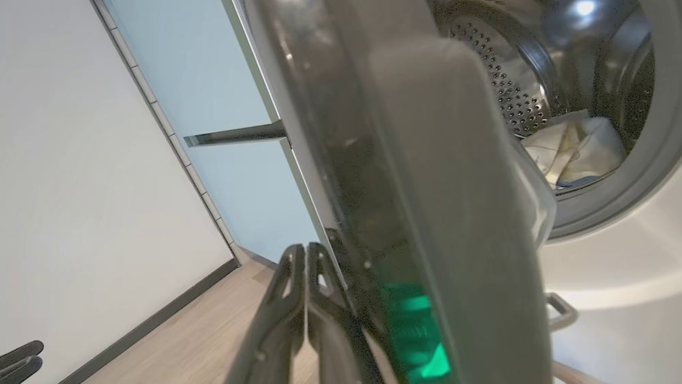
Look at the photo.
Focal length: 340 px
Which is farther out, point (636, 382) or point (657, 240)?
Point (636, 382).
Which is farther out, point (619, 295) or point (672, 249)?
Point (619, 295).
Roughly how far is point (615, 209) from point (615, 300) in the actual scene in mm?
Approximately 86 mm.
camera to point (613, 251) distance pls
I need it in mm.
Approximately 288 mm.
Along the viewing direction, how far away is point (615, 209) in mm?
Approximately 283 mm.
I want to know how far point (615, 300) is from the camera. I need it in mm.
Approximately 303 mm.
Estimate, in the real 3D scene, the distance from point (613, 251) to point (657, 240). I need it in mm.
Approximately 32 mm.
Kindly provide the distance between point (672, 249) and point (636, 382). I need it in mm.
Approximately 176 mm.
